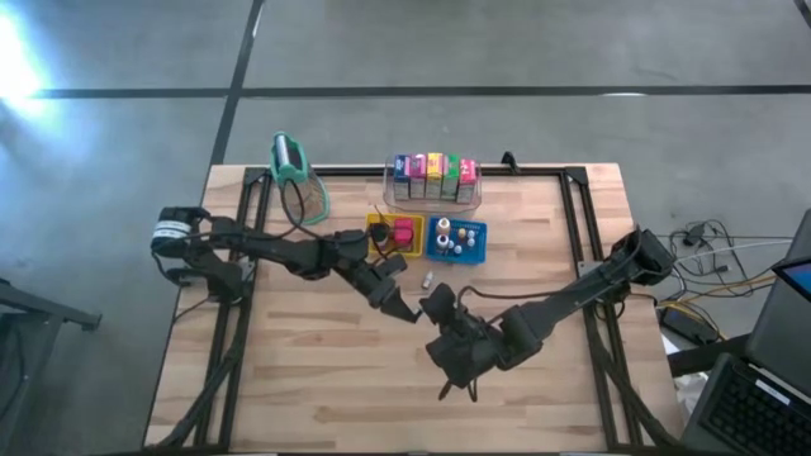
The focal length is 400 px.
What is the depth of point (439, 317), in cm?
70.8
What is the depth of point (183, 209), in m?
0.701
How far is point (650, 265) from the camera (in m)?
0.654
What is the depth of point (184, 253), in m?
0.677
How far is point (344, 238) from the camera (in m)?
0.747
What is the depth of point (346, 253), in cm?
73.3
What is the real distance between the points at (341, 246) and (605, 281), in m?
0.444
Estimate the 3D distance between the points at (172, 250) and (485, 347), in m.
0.536
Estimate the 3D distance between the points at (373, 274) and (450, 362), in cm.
24.3
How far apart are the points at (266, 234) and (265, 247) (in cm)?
2.5
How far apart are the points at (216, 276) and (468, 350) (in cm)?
55.1
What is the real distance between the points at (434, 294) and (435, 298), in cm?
0.9
